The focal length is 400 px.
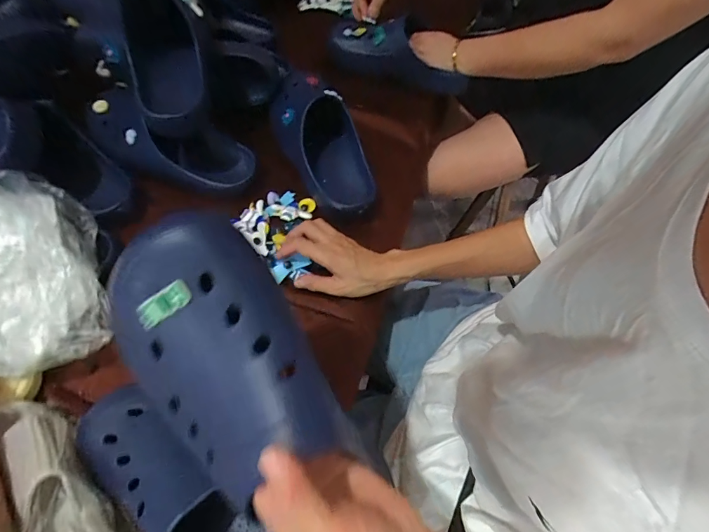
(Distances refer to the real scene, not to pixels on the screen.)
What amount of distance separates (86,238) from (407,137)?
1.724 feet

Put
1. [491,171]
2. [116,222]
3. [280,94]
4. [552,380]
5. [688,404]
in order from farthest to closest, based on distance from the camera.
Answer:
[491,171] > [280,94] > [116,222] > [552,380] > [688,404]

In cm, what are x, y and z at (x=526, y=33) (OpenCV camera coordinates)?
(26.7, -36.3, 62.0)

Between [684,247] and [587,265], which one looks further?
[587,265]

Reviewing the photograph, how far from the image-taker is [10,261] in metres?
0.426

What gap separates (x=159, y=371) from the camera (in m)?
0.244

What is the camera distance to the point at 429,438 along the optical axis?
17.47 inches

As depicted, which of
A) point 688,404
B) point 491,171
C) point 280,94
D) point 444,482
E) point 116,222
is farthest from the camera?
point 491,171

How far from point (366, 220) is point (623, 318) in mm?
457

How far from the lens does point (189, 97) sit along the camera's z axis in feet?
2.262

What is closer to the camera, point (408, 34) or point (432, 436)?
point (432, 436)

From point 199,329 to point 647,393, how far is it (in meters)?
0.229

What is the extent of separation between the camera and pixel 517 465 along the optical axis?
255 mm

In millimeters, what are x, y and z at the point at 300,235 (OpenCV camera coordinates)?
(-69, -39, 510)

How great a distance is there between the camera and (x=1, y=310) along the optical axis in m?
0.434

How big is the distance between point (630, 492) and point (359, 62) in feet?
2.346

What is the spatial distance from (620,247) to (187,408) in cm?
27.4

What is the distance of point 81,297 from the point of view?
45.1 cm

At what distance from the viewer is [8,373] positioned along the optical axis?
0.419 metres

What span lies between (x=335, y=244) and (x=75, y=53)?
20.98 inches

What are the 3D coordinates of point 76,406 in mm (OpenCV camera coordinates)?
(-314, 158, 449)

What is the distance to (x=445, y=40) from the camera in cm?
70.7

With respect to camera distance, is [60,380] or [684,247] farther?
[60,380]
